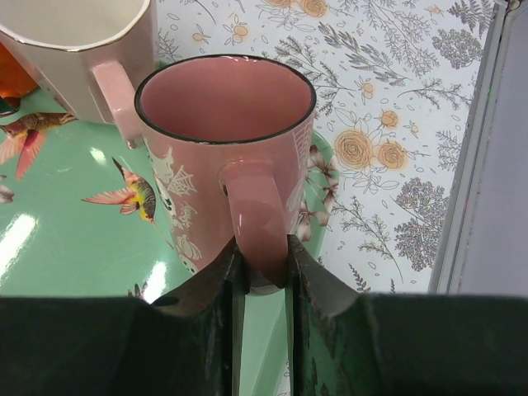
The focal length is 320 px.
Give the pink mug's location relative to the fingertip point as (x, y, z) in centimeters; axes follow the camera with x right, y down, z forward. (-3.5, -2.6, -0.4)
